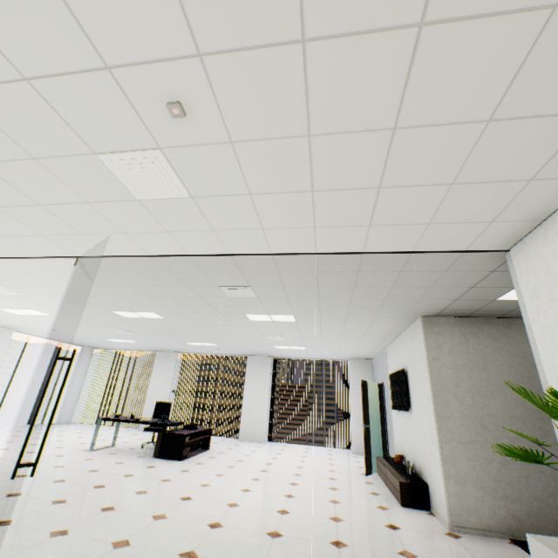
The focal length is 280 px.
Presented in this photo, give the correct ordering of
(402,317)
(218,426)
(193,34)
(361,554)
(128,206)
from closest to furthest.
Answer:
1. (193,34)
2. (128,206)
3. (361,554)
4. (402,317)
5. (218,426)

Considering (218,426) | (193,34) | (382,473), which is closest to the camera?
(193,34)

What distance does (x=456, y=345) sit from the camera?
469 cm

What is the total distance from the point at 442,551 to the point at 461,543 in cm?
45

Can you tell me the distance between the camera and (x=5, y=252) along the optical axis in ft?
11.8

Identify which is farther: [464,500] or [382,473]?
[382,473]

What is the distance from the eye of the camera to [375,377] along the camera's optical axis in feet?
31.0

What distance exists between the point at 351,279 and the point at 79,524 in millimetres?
4374

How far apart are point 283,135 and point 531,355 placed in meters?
5.30

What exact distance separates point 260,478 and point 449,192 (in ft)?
19.9

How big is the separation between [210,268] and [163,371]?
9.63 metres

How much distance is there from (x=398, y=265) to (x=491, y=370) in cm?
287

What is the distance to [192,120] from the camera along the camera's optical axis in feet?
5.51

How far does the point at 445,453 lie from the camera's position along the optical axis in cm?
413

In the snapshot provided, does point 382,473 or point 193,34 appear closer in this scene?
point 193,34

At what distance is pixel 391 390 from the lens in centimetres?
686

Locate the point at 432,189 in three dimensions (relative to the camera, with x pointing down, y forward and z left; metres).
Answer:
(-0.67, 2.08, -1.15)

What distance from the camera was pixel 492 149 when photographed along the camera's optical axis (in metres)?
1.73

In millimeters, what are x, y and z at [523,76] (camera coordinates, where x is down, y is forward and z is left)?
(-975, 1342, -1176)

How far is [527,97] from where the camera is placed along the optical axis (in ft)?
4.69

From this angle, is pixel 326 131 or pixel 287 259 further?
pixel 287 259

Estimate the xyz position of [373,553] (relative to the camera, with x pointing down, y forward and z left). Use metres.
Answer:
(3.03, 3.08, -1.04)

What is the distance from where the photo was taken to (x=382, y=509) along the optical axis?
4383 millimetres
